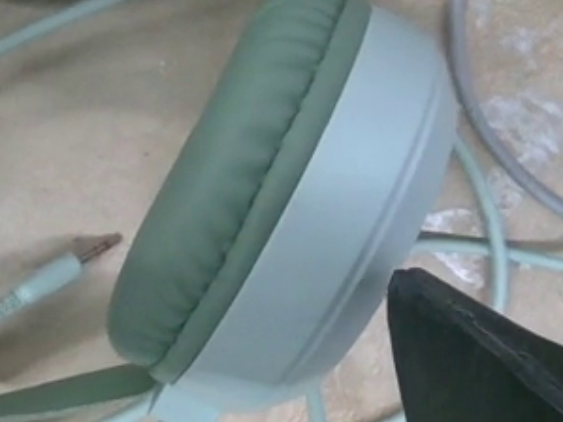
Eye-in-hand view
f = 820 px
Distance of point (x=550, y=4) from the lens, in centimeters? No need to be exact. That's 24 centimeters.
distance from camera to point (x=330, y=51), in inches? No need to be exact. Close to 6 inches.
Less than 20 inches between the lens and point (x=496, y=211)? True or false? True
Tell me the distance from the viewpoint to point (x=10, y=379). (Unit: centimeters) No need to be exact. It's roughly 26 centimeters from the lens.
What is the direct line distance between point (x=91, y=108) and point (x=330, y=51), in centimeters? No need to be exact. I'd say 11 centimeters.
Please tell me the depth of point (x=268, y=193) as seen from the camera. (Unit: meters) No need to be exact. About 0.15 meters.
